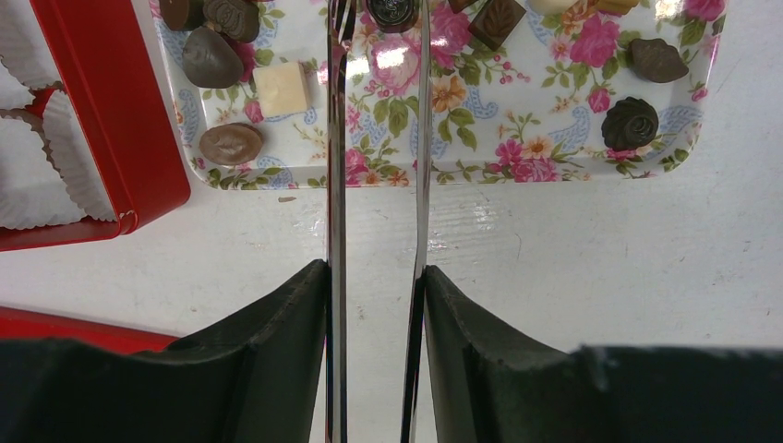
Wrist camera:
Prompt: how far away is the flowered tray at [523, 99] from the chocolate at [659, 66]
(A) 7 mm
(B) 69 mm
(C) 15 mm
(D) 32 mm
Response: B

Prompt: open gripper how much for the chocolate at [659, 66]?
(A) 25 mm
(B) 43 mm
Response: A

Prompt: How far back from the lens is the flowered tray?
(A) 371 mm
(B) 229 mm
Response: B

